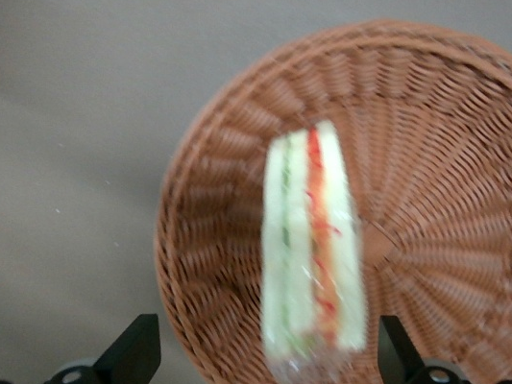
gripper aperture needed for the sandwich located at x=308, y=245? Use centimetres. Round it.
I'd estimate 5cm.
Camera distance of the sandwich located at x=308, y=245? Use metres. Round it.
Close to 0.19m.
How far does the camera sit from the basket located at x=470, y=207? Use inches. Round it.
Approximately 11in.
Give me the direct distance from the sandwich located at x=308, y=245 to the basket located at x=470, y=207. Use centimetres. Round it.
It's about 14cm.
